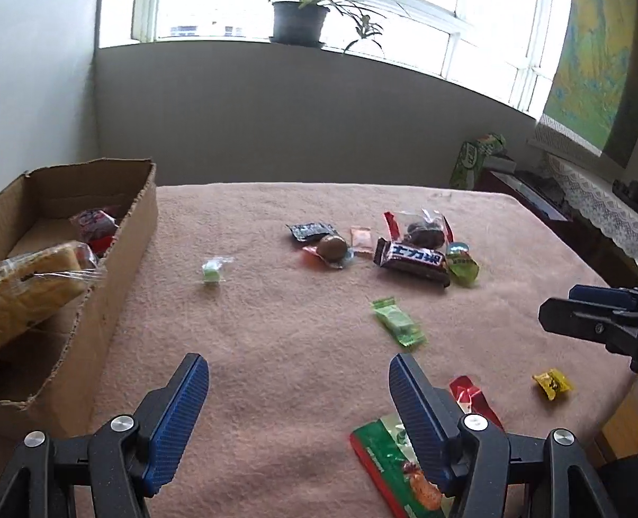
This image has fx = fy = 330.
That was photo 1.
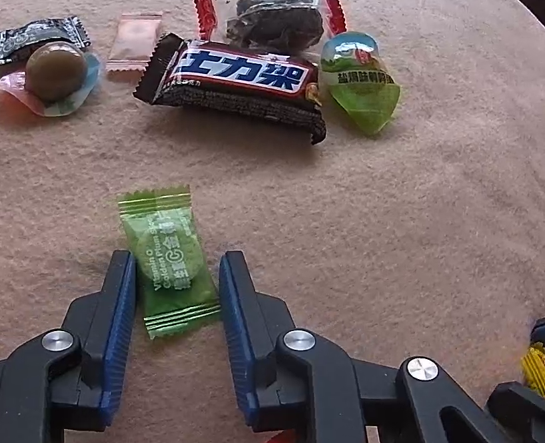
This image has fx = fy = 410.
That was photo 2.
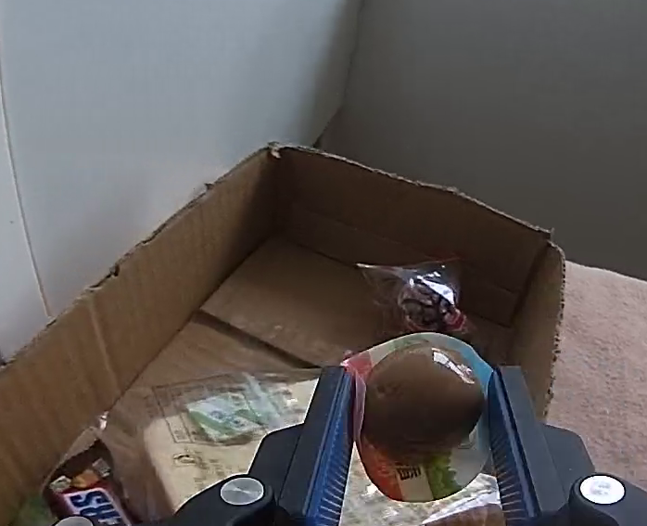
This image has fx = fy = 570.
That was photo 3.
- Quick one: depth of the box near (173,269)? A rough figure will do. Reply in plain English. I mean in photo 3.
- The depth is 25 cm.
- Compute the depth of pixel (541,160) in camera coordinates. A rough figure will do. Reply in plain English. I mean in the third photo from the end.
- 116 cm.
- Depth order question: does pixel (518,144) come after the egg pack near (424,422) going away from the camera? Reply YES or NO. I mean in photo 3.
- YES
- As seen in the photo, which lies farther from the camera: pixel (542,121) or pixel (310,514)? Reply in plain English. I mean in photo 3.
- Pixel (542,121) is more distant.
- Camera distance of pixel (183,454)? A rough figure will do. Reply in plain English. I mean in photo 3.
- Pixel (183,454) sits about 17 cm away.
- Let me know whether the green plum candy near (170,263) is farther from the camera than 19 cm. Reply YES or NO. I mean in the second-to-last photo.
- NO
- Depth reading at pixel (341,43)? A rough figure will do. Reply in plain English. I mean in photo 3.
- It's 67 cm away.
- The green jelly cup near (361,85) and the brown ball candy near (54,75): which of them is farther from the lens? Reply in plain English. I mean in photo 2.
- The green jelly cup, by depth.
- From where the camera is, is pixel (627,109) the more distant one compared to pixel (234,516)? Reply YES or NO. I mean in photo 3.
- YES
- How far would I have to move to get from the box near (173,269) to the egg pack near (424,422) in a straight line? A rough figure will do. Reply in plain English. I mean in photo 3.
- That's roughly 17 cm.
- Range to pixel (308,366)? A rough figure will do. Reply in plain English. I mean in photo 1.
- I'd say 20 cm.
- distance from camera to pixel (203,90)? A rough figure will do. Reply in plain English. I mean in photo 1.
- I'd estimate 67 cm.
